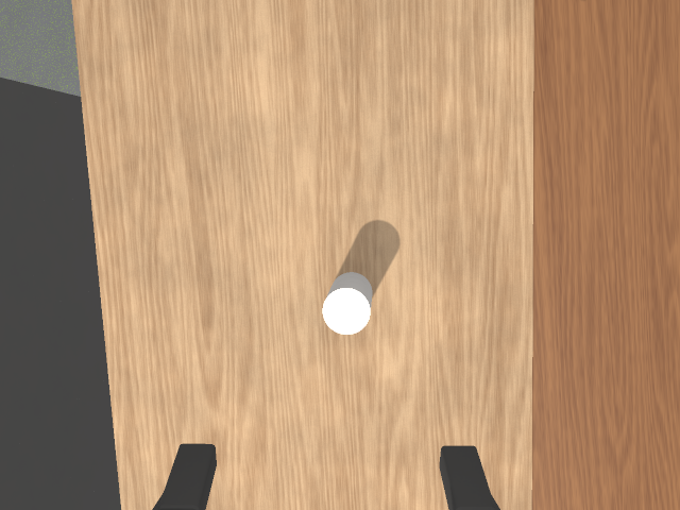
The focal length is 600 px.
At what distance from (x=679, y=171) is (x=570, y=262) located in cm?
9.2

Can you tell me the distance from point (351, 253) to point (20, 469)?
26.65 inches

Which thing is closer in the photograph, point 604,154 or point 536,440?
point 604,154

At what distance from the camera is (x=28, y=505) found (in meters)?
0.835

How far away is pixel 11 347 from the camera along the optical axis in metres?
0.833

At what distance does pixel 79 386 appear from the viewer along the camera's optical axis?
995 millimetres

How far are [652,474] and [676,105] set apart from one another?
0.844 feet

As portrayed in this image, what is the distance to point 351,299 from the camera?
36.5 cm

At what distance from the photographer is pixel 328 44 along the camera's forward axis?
400 mm

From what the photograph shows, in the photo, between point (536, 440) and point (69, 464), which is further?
point (69, 464)

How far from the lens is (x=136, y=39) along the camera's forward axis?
409 mm

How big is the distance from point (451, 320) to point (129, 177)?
24.9cm

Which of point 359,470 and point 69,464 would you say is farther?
point 69,464

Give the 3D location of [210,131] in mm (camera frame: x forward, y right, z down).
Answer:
(414, -90, -86)

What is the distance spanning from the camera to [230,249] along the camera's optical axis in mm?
425

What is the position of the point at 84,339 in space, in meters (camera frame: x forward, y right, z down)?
(1.027, -0.440, 0.145)

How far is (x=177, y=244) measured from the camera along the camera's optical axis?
427mm
